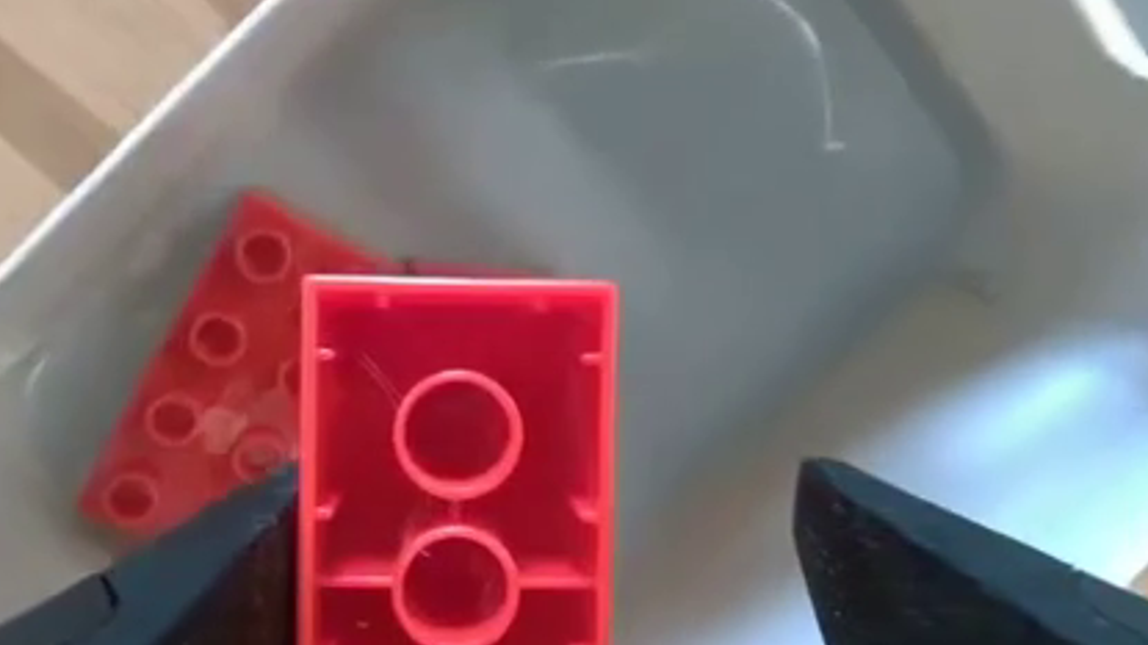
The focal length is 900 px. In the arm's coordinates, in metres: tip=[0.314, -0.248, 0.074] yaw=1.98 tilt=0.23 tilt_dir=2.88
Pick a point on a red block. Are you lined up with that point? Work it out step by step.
Red block: at (457, 591)
Where the gripper would land: (570, 494)
Gap right in the picture ≈ -0.015 m
Gap up in the picture ≈ -0.004 m
Picture right, in the arm's axes = (cos(yaw), sin(yaw)) = (cos(1.98), sin(1.98)) = (-0.398, 0.917)
Picture up, in the arm's axes = (-sin(yaw), cos(yaw)) = (-0.917, -0.398)
Move = gap right × picture right + gap up × picture up = -0.015 × (-0.398, 0.917) + (-0.004) × (-0.917, -0.398) = (0.010, -0.012) m
Goal = tip + move = (0.314, -0.248) + (0.010, -0.012) = (0.324, -0.260) m
Distance to move = √(0.010² + (-0.012)²) = 0.016 m
Lined up (within 0.02 m)? 0.016 < 0.02, so yes
